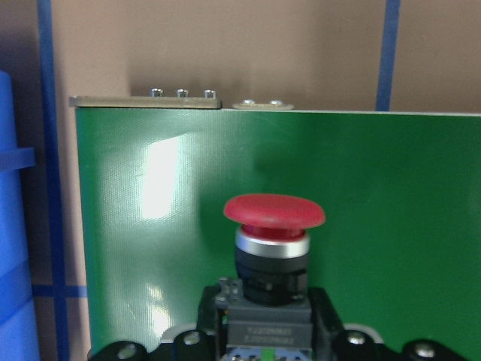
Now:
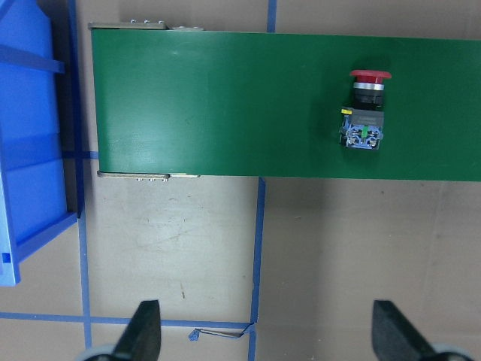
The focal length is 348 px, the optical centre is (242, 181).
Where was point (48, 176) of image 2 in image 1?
[4, 346]
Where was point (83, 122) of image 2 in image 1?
[66, 241]
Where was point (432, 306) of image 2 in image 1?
out of view
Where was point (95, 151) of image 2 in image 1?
[85, 286]
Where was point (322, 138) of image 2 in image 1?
out of view
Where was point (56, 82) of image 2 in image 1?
[21, 177]
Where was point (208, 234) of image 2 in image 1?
out of view
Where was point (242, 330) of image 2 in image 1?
out of view
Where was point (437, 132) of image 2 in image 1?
out of view
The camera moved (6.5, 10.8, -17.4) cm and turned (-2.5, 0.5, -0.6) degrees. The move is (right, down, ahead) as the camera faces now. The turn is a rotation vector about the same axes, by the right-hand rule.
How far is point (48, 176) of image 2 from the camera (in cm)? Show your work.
Same point in image 1: (4, 346)
Lens distortion: small
With the camera's turn undone = (4, 346) rotated by (2.5, -0.5, 0.6) degrees = (3, 326)
Parallax in y = 326 - 176 = 150 px
Pixels from centre = 326 - 181 = 145 px
Depth = (focal length * move down - pixels from centre * move ahead) / parallax = (348 * 10.8 - 145 * (-17.4)) / 150 = (3758.4 - (-2523)) / 150 = 6281.4 / 150 = 41.9 cm
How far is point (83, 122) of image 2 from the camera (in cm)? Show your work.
Same point in image 1: (66, 241)
Lens distortion: small
With the camera's turn undone = (66, 241) rotated by (2.5, -0.5, 0.6) degrees = (63, 224)
Parallax in y = 224 - 122 = 102 px
Pixels from centre = 224 - 181 = 43 px
Depth = (focal length * move down - pixels from centre * move ahead) / parallax = (348 * 10.8 - 43 * (-17.4)) / 102 = (3758.4 - (-748.2)) / 102 = 4506.6 / 102 = 44.2 cm
